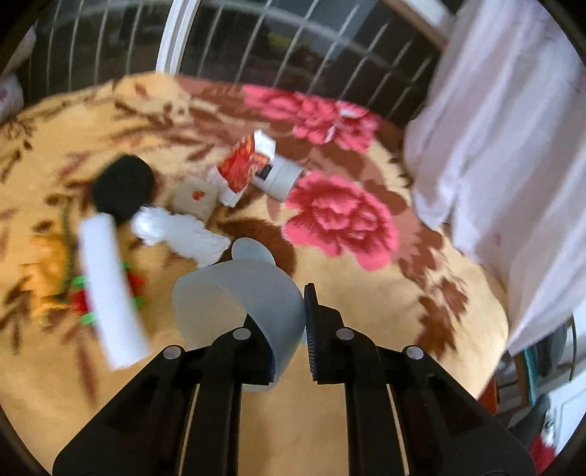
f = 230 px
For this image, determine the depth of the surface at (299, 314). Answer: 10.5cm
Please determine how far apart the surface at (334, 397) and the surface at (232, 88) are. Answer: 55.6cm
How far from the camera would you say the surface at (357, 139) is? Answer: 47.7cm
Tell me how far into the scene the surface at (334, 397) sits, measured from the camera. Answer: 14.9cm
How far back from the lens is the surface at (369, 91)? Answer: 60.4cm
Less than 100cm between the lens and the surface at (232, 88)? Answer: yes
